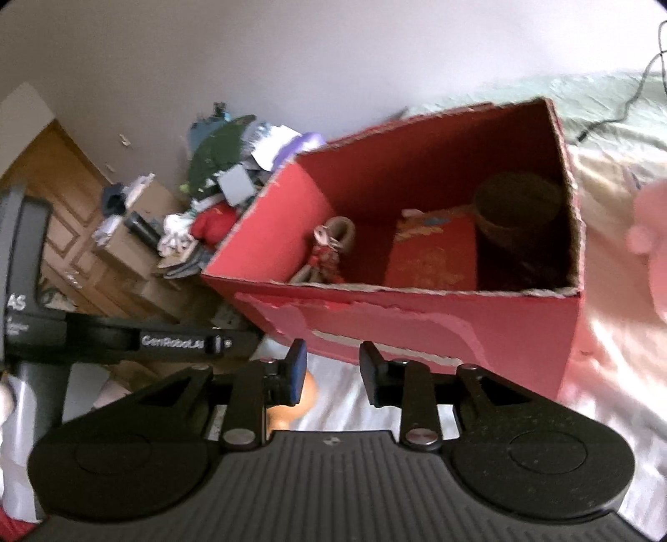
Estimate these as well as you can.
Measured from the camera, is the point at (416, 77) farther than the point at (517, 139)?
Yes.
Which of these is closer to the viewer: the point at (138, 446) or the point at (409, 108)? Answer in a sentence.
It looks like the point at (138, 446) is nearer.
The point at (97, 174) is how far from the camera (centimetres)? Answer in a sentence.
Its depth is about 180.1 cm.
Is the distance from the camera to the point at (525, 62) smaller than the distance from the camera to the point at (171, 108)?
Yes.
